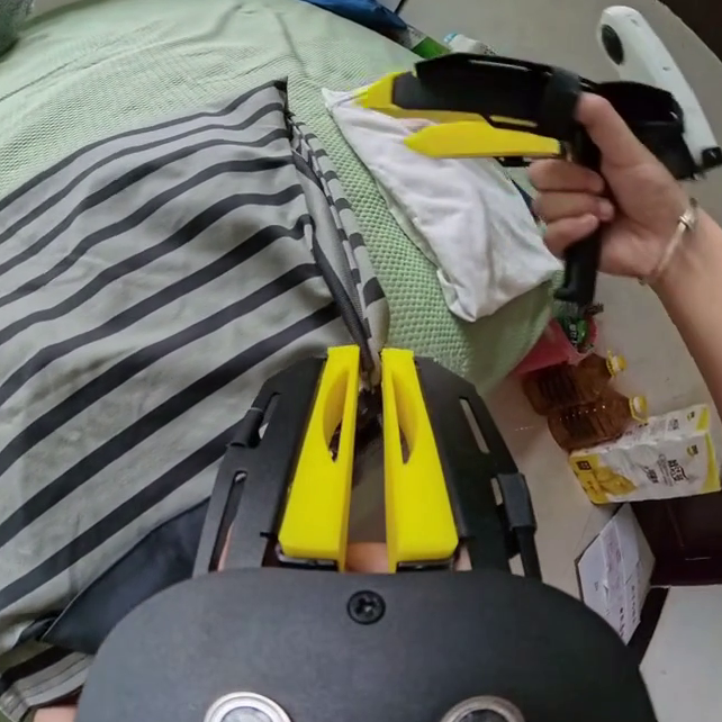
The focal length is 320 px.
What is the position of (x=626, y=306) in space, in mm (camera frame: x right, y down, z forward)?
(878, -187, 810)

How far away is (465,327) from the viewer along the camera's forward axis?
34.5 centimetres

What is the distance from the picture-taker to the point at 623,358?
0.869m

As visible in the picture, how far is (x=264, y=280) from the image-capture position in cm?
23.2

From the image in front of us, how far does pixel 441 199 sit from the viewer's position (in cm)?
33.6

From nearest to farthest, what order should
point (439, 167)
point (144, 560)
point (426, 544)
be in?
point (426, 544) → point (144, 560) → point (439, 167)

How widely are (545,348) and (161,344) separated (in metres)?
0.999

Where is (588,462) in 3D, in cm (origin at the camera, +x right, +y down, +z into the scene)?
(93.9, 41.7, 105.3)

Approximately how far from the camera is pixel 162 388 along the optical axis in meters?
0.189

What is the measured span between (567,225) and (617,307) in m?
1.002

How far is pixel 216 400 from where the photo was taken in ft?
0.661

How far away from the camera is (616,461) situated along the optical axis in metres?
0.940

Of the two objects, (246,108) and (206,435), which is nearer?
(206,435)

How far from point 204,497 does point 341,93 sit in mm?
508

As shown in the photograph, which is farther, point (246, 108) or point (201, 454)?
point (246, 108)

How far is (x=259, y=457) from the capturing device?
0.079 meters

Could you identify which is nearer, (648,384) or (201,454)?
(201,454)

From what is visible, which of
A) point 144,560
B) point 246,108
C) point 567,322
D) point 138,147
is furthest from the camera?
point 567,322

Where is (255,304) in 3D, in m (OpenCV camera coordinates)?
(-0.078, -0.043, 0.226)

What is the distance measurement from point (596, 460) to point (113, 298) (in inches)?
57.88

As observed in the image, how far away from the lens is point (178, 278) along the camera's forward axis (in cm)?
20.8

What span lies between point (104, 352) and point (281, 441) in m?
0.179

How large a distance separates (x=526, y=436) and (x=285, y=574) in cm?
125.3
